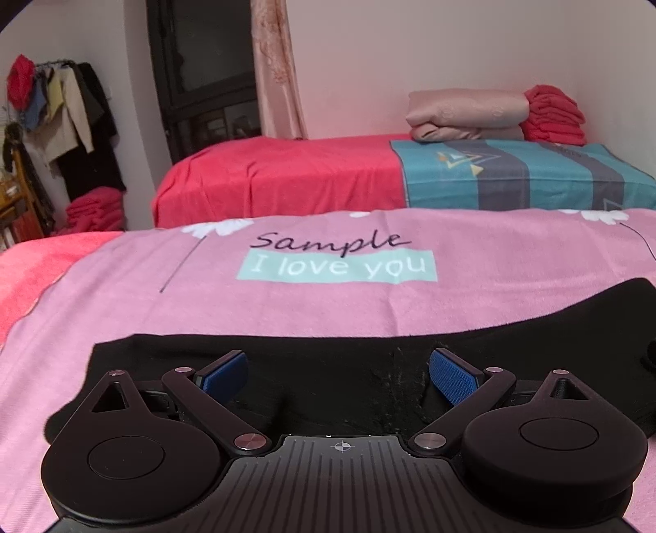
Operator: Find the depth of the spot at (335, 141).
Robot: 1.147 m.
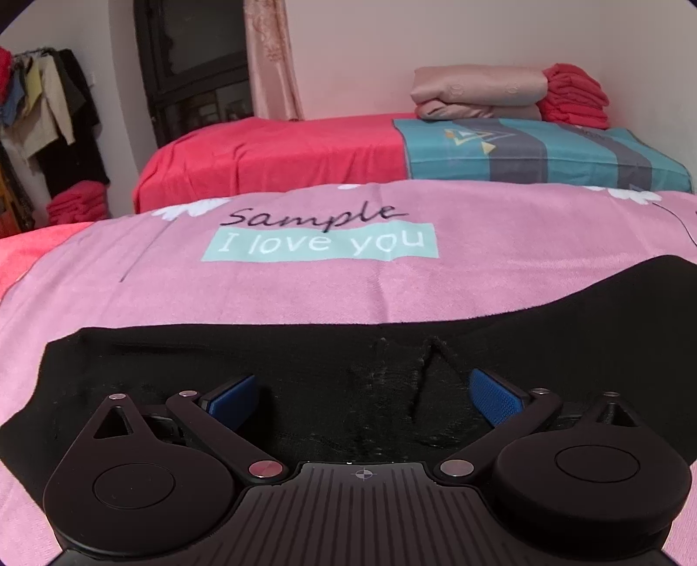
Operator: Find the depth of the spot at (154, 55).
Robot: 1.160 m.
